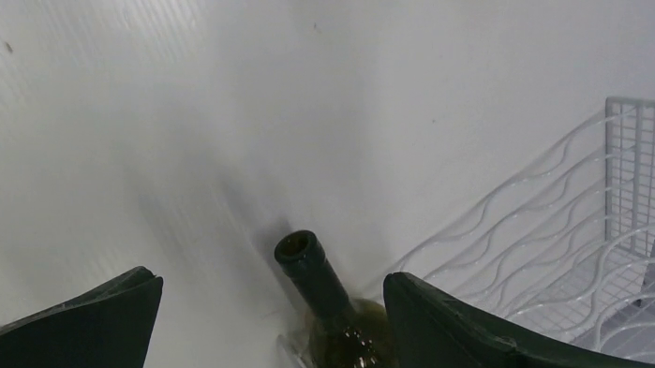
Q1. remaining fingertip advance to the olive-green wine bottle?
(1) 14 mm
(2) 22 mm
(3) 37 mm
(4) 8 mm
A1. (3)

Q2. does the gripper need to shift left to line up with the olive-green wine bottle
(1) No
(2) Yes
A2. (1)

